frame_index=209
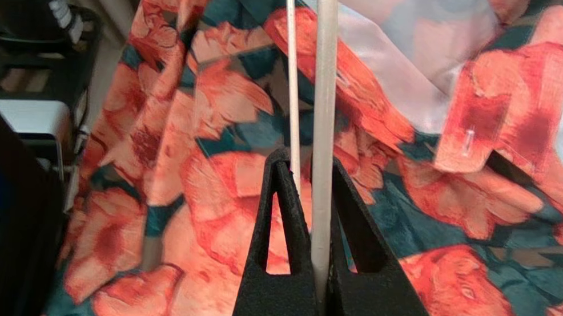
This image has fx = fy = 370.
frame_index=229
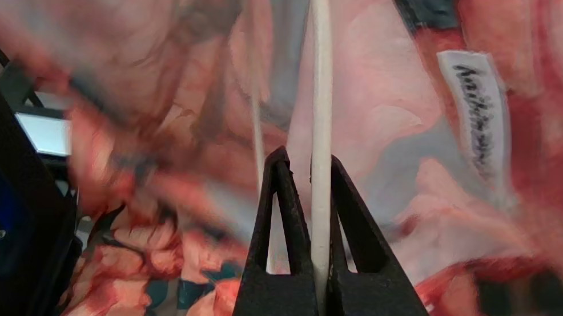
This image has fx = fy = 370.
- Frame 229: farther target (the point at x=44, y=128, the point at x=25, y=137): The point at x=44, y=128.
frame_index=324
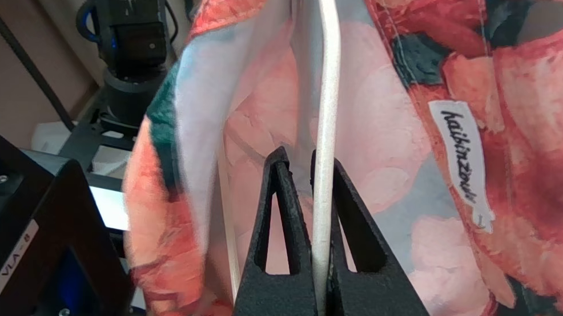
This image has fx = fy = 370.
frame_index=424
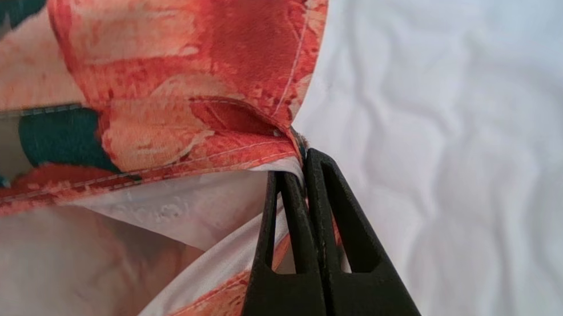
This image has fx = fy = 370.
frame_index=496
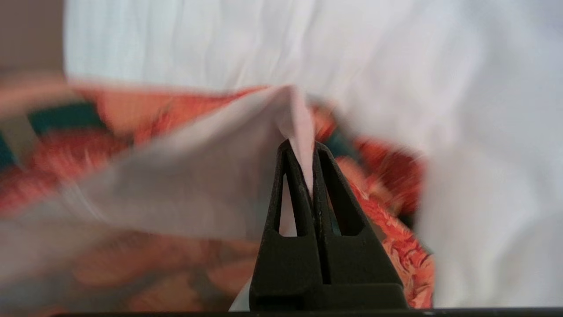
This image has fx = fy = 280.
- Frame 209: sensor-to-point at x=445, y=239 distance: 0.226m.
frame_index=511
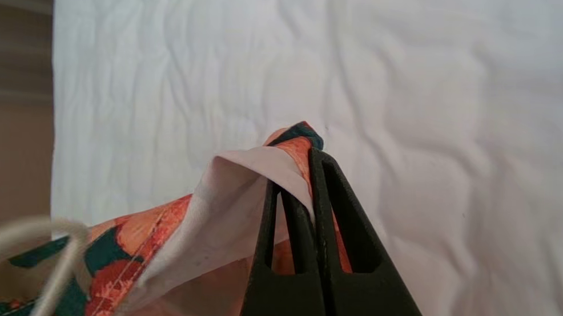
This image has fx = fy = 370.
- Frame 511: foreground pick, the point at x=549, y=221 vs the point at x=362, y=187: The point at x=549, y=221.
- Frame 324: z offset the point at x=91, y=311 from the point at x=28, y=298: 0.132m.
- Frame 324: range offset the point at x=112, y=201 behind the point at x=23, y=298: 0.261m.
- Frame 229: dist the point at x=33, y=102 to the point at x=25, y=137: 0.240m.
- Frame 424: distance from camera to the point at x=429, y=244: 0.260m.
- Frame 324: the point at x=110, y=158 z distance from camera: 0.528m.
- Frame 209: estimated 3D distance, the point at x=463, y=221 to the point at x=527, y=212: 0.034m.
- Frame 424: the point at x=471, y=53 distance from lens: 0.267m.
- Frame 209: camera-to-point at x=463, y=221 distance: 0.229m.
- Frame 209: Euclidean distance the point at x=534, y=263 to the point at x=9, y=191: 0.426m.
